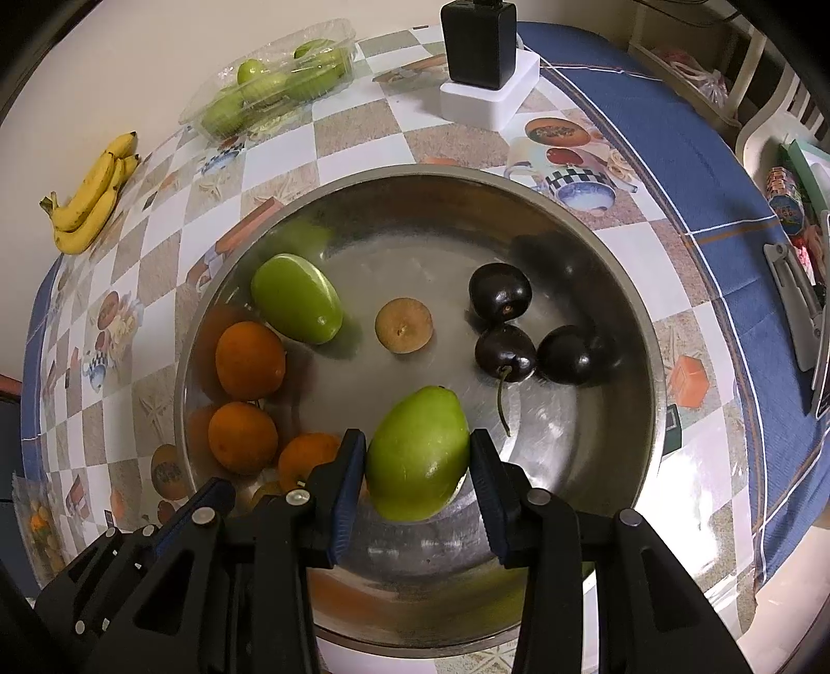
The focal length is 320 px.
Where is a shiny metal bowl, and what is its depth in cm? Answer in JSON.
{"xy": [419, 588], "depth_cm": 12.5}
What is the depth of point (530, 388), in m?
0.142
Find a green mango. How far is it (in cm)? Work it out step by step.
Position in the image: (419, 450)
Opposite edges: (367, 453), (469, 453)
Size in pixels = 469 - 367 = 102 px
Physical size ≈ 3.6 cm
Distance from the camera = focal length * physical size / size in pixels = 320 * 3.6 / 102 = 11.3 cm
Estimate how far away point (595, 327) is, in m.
0.131
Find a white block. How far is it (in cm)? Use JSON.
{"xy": [473, 106], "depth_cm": 16.8}
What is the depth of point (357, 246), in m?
0.167
